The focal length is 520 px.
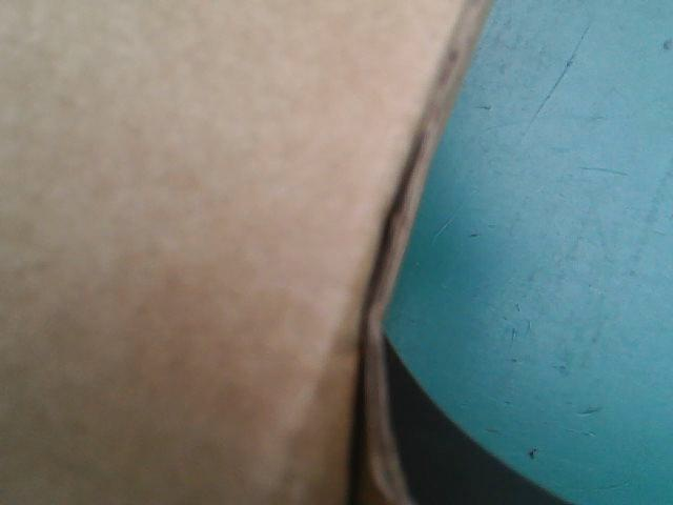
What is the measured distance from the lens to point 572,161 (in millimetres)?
218

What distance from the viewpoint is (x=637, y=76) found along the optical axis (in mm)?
212

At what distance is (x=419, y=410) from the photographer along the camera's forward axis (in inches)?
3.42

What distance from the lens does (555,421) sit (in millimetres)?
227

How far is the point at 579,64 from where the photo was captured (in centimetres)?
21.5

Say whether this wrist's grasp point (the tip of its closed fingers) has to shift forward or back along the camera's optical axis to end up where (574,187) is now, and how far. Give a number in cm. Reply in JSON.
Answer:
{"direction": "forward", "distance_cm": 9.6}

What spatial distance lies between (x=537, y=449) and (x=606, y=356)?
0.050 metres

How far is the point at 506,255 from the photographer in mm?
225

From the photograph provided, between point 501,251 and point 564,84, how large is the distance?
0.074 m

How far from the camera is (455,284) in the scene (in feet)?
0.753

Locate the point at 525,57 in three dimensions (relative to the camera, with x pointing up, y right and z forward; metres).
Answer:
(0.071, 0.079, 0.218)

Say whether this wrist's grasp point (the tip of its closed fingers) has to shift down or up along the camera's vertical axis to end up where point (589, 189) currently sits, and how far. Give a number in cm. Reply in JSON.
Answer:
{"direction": "up", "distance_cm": 4.8}

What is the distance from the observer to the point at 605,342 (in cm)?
22.2

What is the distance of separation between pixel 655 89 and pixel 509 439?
15.8cm

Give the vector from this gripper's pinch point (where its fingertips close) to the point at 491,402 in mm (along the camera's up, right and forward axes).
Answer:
(-45, 67, 108)

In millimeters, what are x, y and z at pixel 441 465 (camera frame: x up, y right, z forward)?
(-31, 14, 69)

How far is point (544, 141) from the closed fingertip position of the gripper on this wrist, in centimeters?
14.6

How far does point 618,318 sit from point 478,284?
0.191 feet

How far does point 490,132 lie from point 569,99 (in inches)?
1.31

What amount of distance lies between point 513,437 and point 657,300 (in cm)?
8.4

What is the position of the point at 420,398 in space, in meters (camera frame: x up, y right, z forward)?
(-0.028, 0.014, 0.087)

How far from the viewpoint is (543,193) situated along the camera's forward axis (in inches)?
8.68
